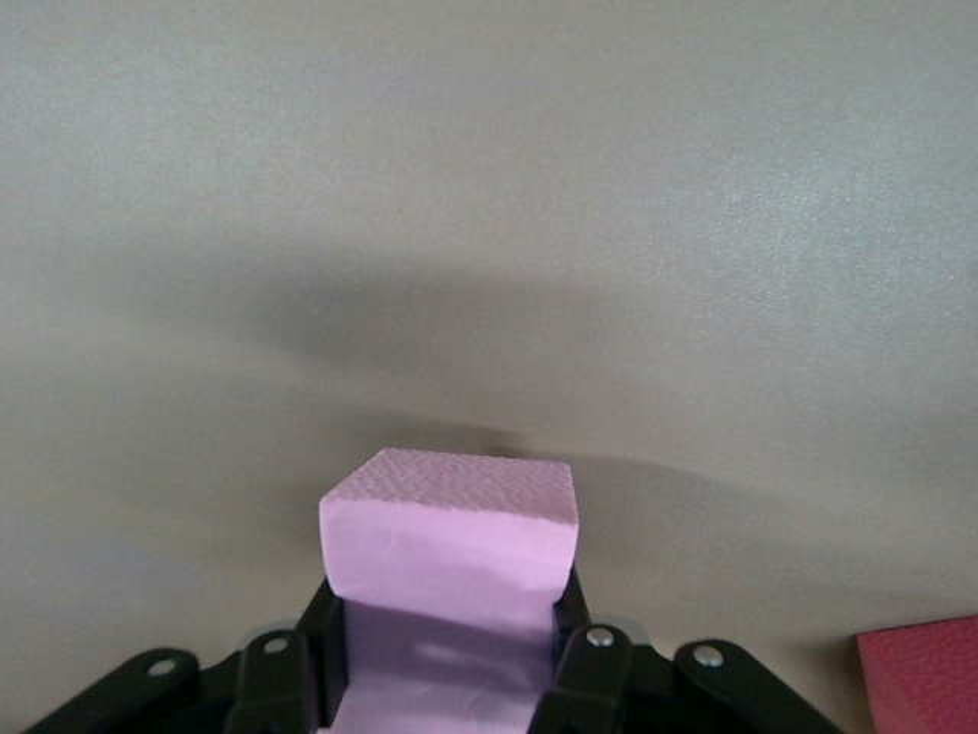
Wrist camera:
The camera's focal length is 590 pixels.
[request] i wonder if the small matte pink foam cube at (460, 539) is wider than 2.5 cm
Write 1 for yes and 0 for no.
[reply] 1
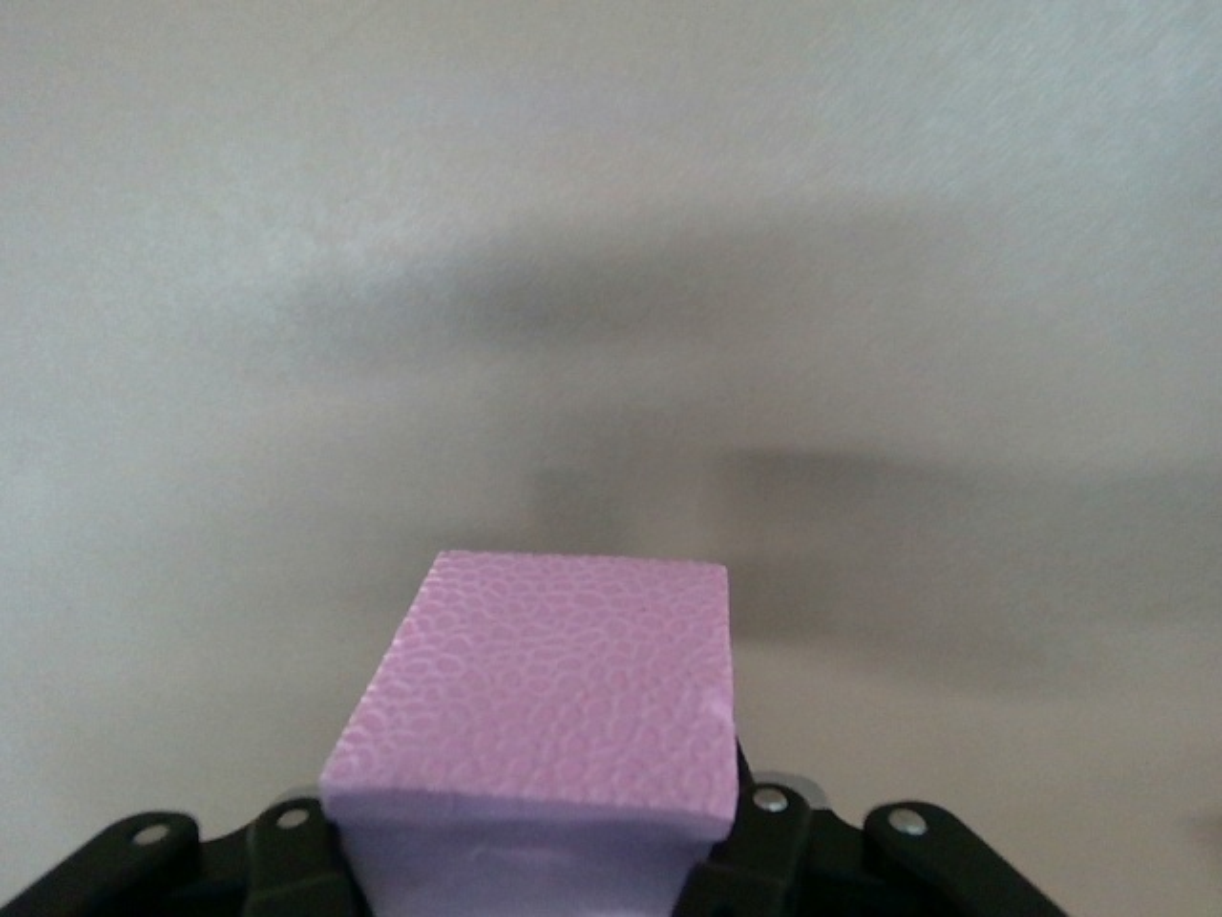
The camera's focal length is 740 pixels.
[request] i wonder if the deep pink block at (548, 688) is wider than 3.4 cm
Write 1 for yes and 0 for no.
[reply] 1
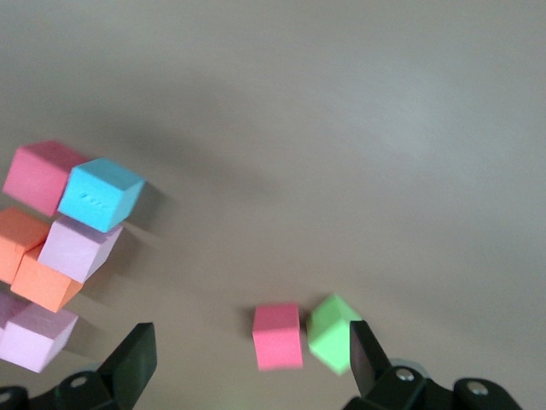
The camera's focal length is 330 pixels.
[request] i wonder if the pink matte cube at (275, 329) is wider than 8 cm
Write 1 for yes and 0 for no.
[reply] 0
